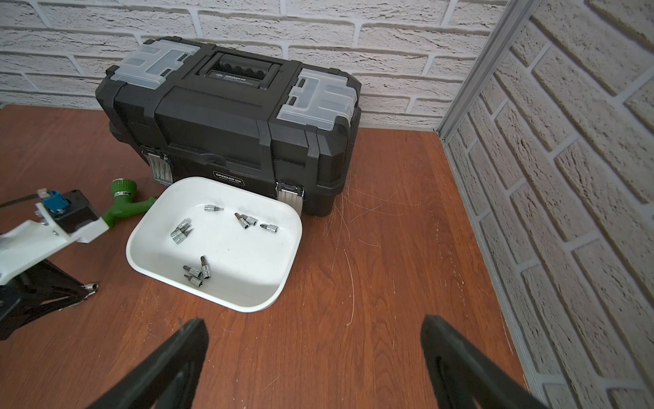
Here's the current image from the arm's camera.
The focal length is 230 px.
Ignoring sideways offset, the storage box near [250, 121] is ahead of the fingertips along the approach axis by 269 mm.
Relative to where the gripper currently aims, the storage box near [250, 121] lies 93 mm left and 37 mm up.
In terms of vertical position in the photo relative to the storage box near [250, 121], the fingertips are further down.
